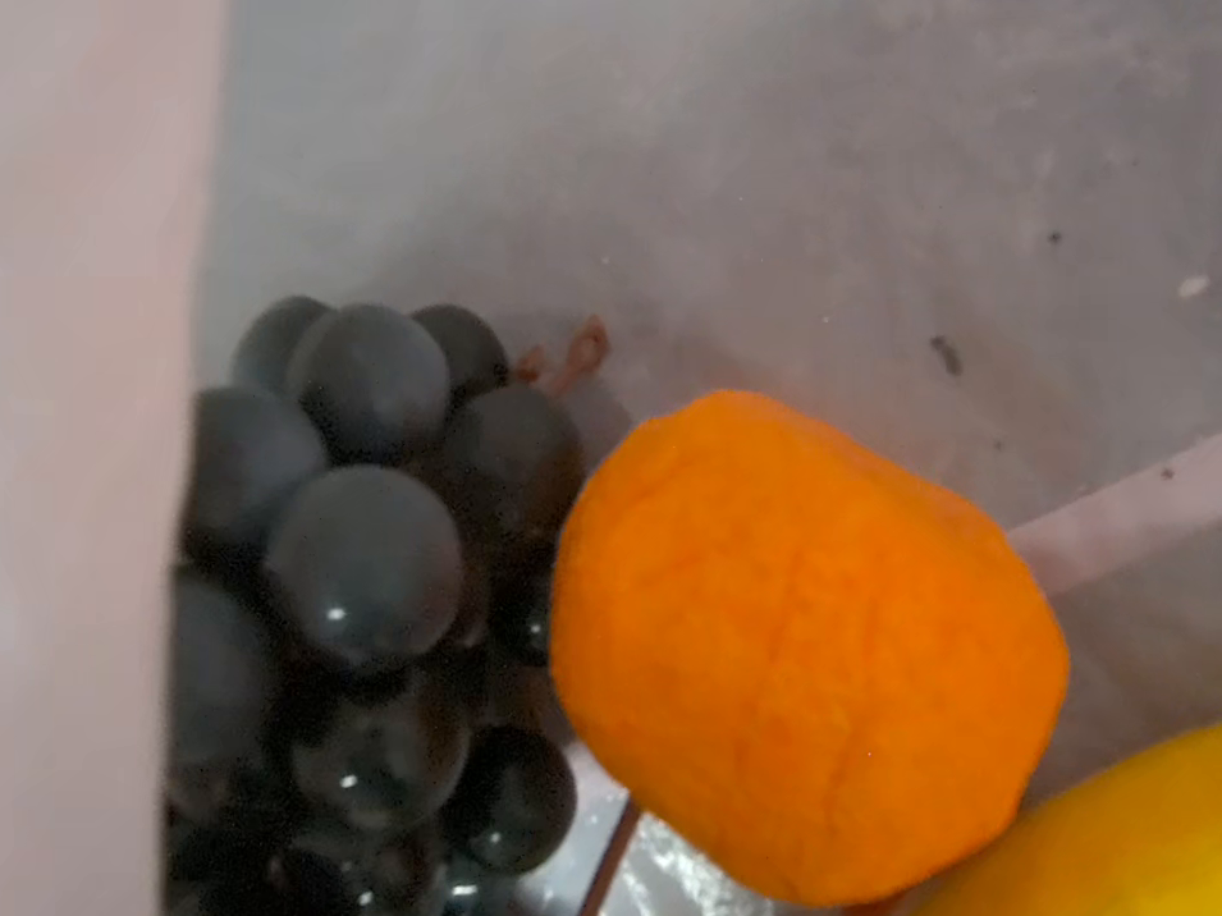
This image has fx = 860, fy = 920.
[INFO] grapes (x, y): (358, 594)
